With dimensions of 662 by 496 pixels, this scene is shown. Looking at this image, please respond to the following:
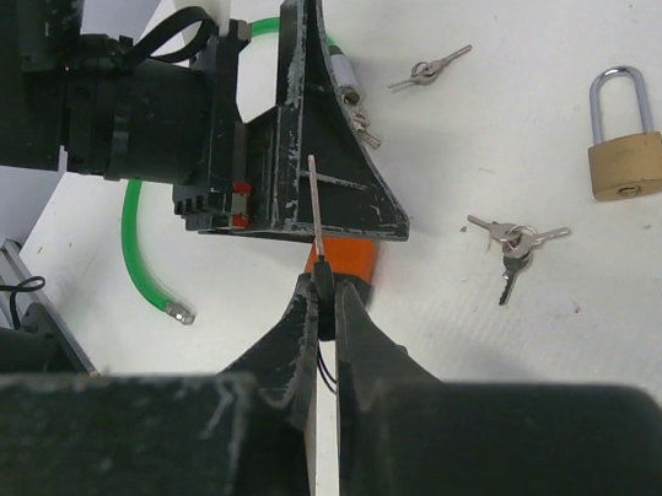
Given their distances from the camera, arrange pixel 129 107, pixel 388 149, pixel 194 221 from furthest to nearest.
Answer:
1. pixel 388 149
2. pixel 194 221
3. pixel 129 107

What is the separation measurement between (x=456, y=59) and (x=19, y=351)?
1.512ft

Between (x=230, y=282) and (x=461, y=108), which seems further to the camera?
(x=230, y=282)

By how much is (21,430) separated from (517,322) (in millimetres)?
228

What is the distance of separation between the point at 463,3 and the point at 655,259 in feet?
0.707

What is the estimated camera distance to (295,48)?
191 millimetres

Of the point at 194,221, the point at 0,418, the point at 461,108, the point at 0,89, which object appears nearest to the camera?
the point at 0,418

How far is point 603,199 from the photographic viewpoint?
222 mm

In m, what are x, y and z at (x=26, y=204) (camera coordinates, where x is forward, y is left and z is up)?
(0.716, 0.460, 0.066)

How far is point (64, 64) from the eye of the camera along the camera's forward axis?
17.9cm

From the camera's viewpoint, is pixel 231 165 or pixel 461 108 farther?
pixel 461 108

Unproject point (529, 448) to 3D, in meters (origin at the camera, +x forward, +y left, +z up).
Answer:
(0.032, -0.013, -0.013)

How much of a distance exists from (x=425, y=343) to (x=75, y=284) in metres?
0.423

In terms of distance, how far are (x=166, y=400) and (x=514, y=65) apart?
0.300m

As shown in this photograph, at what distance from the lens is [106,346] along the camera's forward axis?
43.9 centimetres

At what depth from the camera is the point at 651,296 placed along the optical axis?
20.1 cm

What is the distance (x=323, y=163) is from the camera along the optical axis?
213mm

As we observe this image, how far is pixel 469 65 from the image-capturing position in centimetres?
30.0

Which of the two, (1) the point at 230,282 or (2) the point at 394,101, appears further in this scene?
(1) the point at 230,282

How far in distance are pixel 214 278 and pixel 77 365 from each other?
0.608ft

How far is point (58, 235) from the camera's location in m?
0.594

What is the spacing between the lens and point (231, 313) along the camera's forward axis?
13.91 inches

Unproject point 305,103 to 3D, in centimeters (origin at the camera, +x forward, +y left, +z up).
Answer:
(20.5, 1.1, 6.2)
